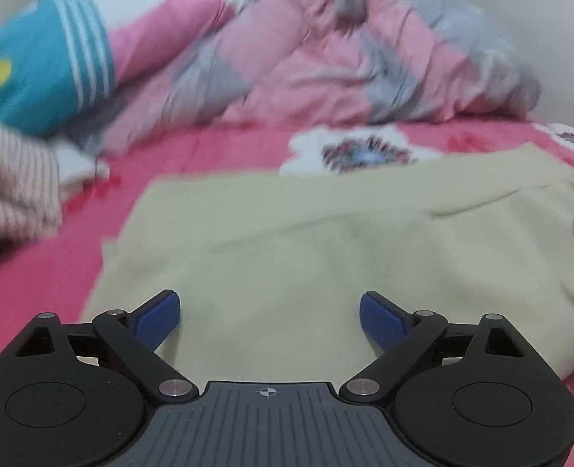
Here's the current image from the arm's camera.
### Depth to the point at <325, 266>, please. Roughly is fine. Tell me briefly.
Somewhere near 17 cm.

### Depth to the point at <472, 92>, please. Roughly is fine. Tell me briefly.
Somewhere near 51 cm.

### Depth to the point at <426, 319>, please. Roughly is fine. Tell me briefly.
Somewhere near 9 cm.

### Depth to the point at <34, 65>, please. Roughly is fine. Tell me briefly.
Somewhere near 34 cm.

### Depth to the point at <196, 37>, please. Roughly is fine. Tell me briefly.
Somewhere near 53 cm.

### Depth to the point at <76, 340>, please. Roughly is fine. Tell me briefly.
Somewhere near 8 cm.

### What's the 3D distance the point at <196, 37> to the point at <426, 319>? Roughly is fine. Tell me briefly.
It comes to 65 cm.

